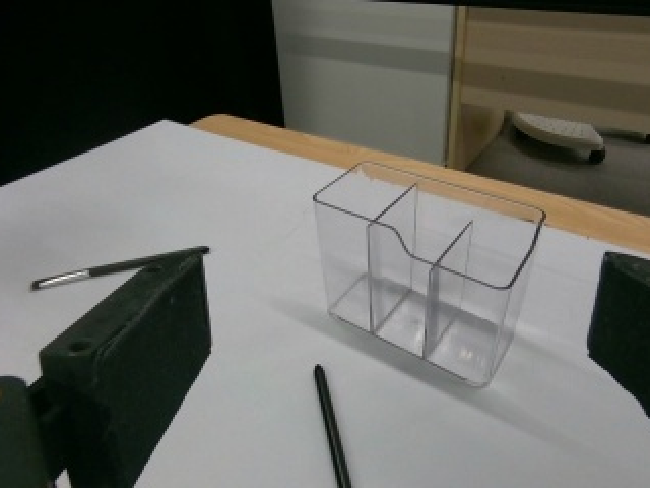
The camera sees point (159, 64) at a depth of 134.7 centimetres.
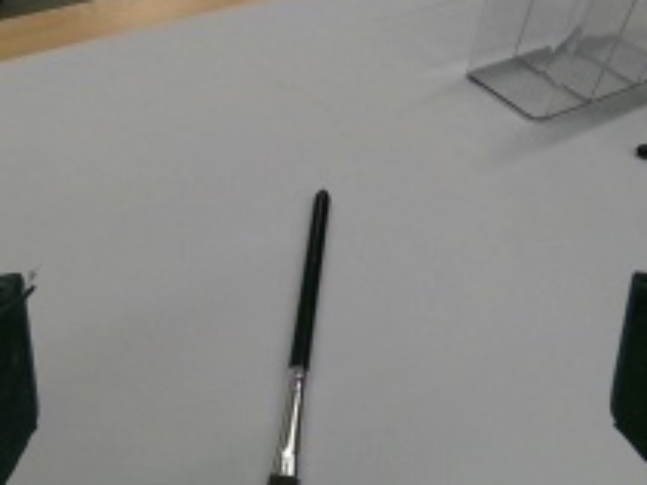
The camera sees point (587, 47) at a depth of 35.3 centimetres.
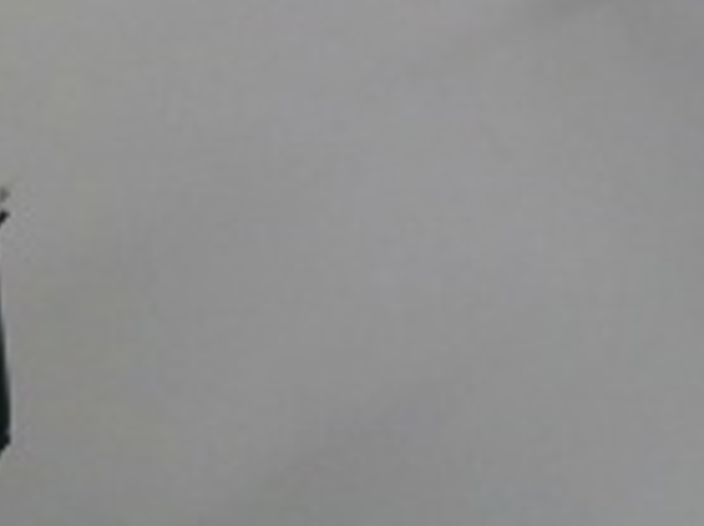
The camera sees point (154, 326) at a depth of 22.9 centimetres.
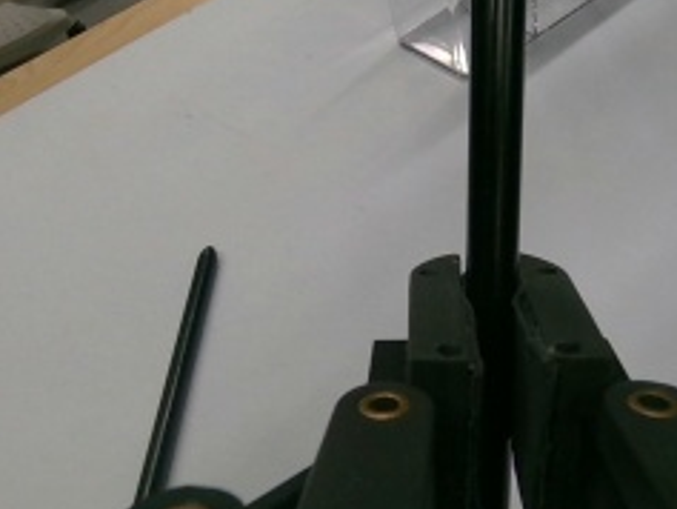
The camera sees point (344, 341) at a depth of 21.2 centimetres.
